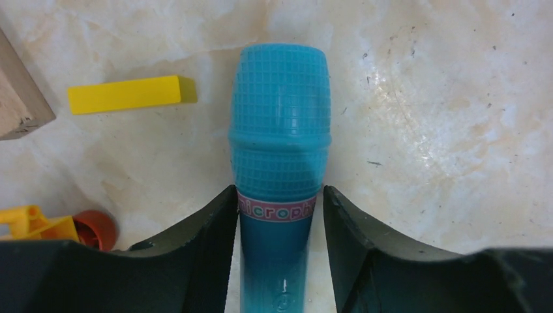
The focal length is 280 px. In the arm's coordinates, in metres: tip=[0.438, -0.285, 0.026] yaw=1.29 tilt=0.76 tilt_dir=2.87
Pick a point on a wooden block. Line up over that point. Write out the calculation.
Wooden block: at (19, 98)
Spot straight below the gripper: (280, 193)
Offset right in the image ≈ -0.125 m
Offset up in the image ≈ 0.049 m
Image right, in the arm's axes = (cos(yaw), sin(yaw)) = (cos(1.29), sin(1.29)) = (0.277, 0.961)
Image up, in the arm's axes = (-sin(yaw), cos(yaw)) = (-0.961, 0.277)
Move = offset right × image right + offset up × image up = -0.125 × (0.277, 0.961) + 0.049 × (-0.961, 0.277) = (-0.082, -0.107) m
Goal = tip + move = (0.438, -0.285) + (-0.082, -0.107) = (0.356, -0.392) m
Length of the move = √((-0.082)² + (-0.107)²) = 0.135 m
Lined up before the move (within 0.02 m)? 0.135 ≥ 0.02, so no
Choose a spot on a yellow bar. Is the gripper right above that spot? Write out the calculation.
Yellow bar: at (127, 94)
Spot straight below the gripper: (280, 193)
Offset right in the image ≈ -0.066 m
Offset up in the image ≈ 0.050 m
Image right, in the arm's axes = (cos(yaw), sin(yaw)) = (cos(1.29), sin(1.29)) = (0.277, 0.961)
Image up, in the arm's axes = (-sin(yaw), cos(yaw)) = (-0.961, 0.277)
Move = offset right × image right + offset up × image up = -0.066 × (0.277, 0.961) + 0.050 × (-0.961, 0.277) = (-0.066, -0.050) m
Goal = tip + move = (0.438, -0.285) + (-0.066, -0.050) = (0.372, -0.335) m
Length of the move = √((-0.066)² + (-0.050)²) = 0.083 m
Lined up (within 0.02 m)? 0.083 ≥ 0.02, so no
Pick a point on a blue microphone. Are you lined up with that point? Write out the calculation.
Blue microphone: at (281, 124)
Spot straight below the gripper: (280, 193)
Offset right in the image ≈ 0.001 m
Offset up in the image ≈ 0.037 m
Image right, in the arm's axes = (cos(yaw), sin(yaw)) = (cos(1.29), sin(1.29)) = (0.277, 0.961)
Image up, in the arm's axes = (-sin(yaw), cos(yaw)) = (-0.961, 0.277)
Move = offset right × image right + offset up × image up = 0.001 × (0.277, 0.961) + 0.037 × (-0.961, 0.277) = (-0.035, 0.011) m
Goal = tip + move = (0.438, -0.285) + (-0.035, 0.011) = (0.403, -0.274) m
Length of the move = √((-0.035)² + 0.011²) = 0.037 m
Lined up (within 0.02 m)? 0.037 ≥ 0.02, so no
